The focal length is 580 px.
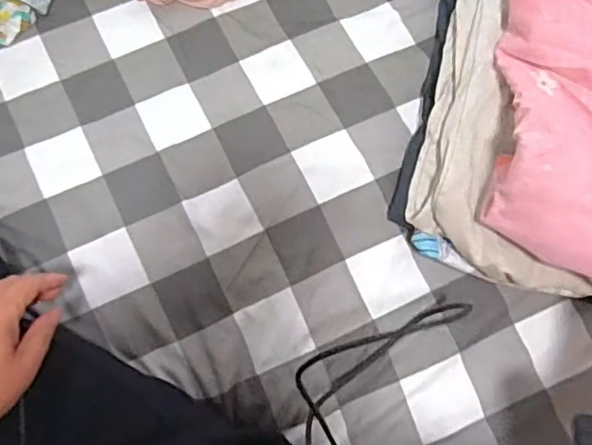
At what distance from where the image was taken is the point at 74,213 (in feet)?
1.85

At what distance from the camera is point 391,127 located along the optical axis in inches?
23.76

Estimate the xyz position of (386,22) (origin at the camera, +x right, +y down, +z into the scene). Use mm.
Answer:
(100, -224, 627)

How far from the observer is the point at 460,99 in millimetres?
550

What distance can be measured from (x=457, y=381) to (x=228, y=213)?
10.17 inches

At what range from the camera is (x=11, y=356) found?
419mm

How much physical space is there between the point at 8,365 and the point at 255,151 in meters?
0.30

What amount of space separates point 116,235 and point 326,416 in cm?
25.6

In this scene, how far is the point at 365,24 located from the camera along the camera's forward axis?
2.051ft

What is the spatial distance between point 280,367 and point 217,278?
10.1cm

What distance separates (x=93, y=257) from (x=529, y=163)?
39.6cm

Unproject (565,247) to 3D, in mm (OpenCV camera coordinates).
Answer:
(204, 14, 483)

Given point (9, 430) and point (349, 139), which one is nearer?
point (9, 430)

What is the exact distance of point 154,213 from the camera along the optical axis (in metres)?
0.57

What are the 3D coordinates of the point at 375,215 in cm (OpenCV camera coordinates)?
(7.6, -1.1, 59.1)

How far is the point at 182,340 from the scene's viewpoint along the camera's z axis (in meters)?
0.57

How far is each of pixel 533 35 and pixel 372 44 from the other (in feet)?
0.54

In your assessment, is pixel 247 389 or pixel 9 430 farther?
pixel 247 389

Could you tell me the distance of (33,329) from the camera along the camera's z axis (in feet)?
1.47

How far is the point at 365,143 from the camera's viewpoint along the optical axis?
0.60 m
